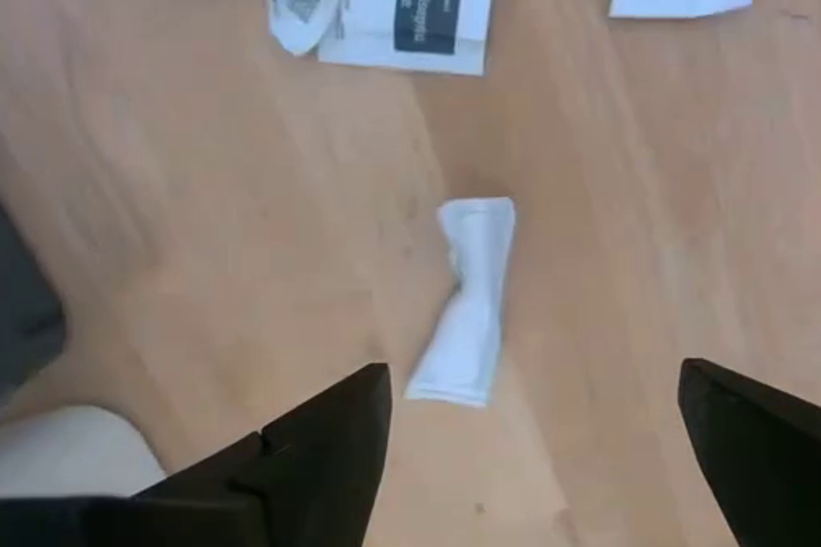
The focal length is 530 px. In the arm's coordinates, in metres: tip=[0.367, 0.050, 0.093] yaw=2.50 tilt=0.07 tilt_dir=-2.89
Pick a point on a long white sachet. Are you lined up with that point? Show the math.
Long white sachet: pixel (466, 298)
Going straight down, the gripper lands at: (500, 267)
Offset right in the picture: about -0.013 m
Offset up in the picture: about -0.013 m
Picture right, in the arm's axes = (cos(yaw), sin(yaw)) = (cos(2.50), sin(2.50)) = (-0.801, 0.598)
Picture up, in the arm's axes = (-sin(yaw), cos(yaw)) = (-0.598, -0.801)
Move = offset right * picture right + offset up * picture up = -0.013 * (-0.801, 0.598) + (-0.013) * (-0.598, -0.801) = (0.018, 0.003) m
Target = tip + move = (0.367, 0.050) + (0.018, 0.003) = (0.385, 0.053) m
Distance to move = sqrt(0.018^2 + 0.003^2) = 0.018 m
Lined up (within 0.02 m)? 0.018 < 0.02, so yes
